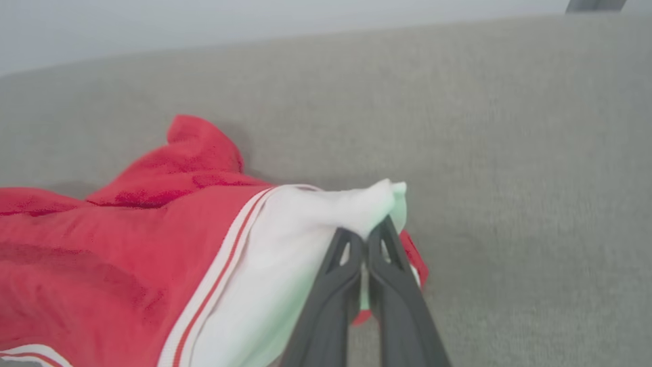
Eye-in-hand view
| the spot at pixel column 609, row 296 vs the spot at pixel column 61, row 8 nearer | spot at pixel column 609, row 296 |
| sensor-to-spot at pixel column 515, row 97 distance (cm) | 28.4 |
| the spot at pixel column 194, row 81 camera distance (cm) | 39.7 |
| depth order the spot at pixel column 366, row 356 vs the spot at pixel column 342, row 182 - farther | spot at pixel column 342, row 182 |
